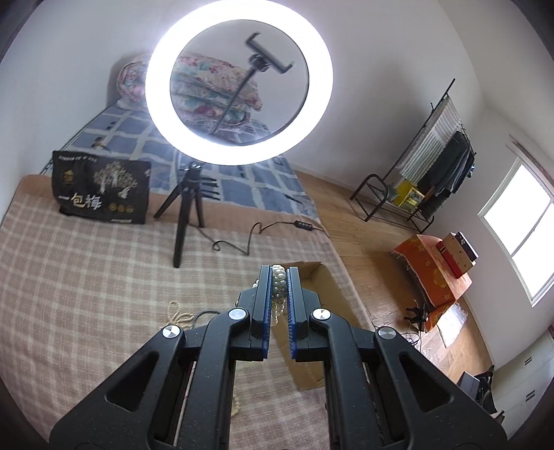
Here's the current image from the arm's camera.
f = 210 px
Operator: Does the point at (356,116) sit beyond the 360 centimeters mark from the camera? Return JSON.
Robot: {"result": false}
Operator: How far from the camera would you say the point at (357,207) is, in centimetres? Return JSON.
Robot: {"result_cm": 205}
Operator: The point at (305,174) — depth, in centimetres? Return JSON.
Robot: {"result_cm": 200}
Operator: Which object has the greater depth, the point at (390,279) or the point at (329,132)? Return JSON.
Robot: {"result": "point at (329,132)"}
Operator: What depth does the camera see the point at (428,212) at, in centimetres? Return JSON.
Robot: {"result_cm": 214}
Operator: does the point at (372,349) sit further than 10 centimeters away from the lens
Return JSON.
Robot: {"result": false}
Operator: Tell me how far it is between the point at (305,174) and the point at (357,207). Report lengths in centimetres. Return JSON.
Robot: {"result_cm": 62}
